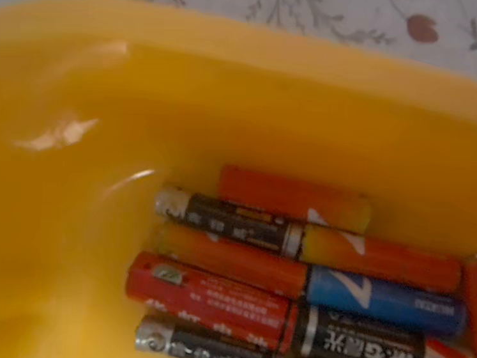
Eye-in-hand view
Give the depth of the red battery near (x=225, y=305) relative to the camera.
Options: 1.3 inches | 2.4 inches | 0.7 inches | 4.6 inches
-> 4.6 inches
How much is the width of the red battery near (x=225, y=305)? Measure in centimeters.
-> 1.3 centimeters.
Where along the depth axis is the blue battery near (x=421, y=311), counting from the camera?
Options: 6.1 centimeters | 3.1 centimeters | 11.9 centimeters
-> 11.9 centimeters
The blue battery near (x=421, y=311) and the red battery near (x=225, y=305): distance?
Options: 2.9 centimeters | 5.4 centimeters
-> 5.4 centimeters
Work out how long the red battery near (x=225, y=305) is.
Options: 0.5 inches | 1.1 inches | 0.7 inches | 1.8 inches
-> 1.8 inches
